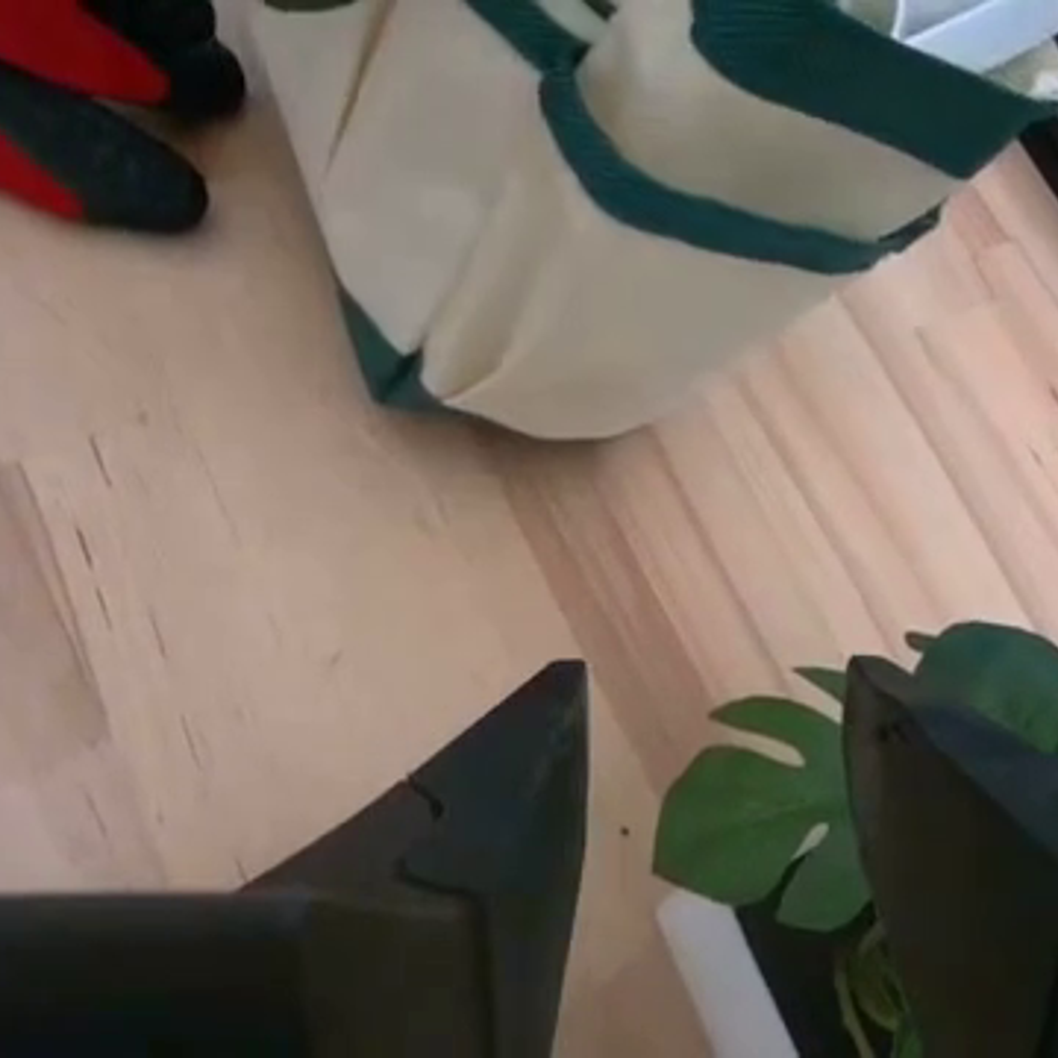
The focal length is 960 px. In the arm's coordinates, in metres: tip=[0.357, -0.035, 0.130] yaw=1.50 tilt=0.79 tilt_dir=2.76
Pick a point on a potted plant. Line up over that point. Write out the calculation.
Potted plant: pixel (753, 841)
Spot straight below the gripper: (507, 814)
Offset right in the image ≈ 0.022 m
Offset up in the image ≈ -0.012 m
Image right, in the arm's axes = (cos(yaw), sin(yaw)) = (cos(1.50), sin(1.50)) = (0.071, 0.997)
Image up, in the arm's axes = (-sin(yaw), cos(yaw)) = (-0.997, 0.071)
Move = offset right · image right + offset up · image up = 0.022 · (0.071, 0.997) + (-0.012) · (-0.997, 0.071) = (0.014, 0.021) m
Goal = tip + move = (0.357, -0.035) + (0.014, 0.021) = (0.371, -0.014) m
Distance to move = √(0.014² + 0.021²) = 0.025 m
Already lined up (within 0.02 m)? 0.025 ≥ 0.02, so no
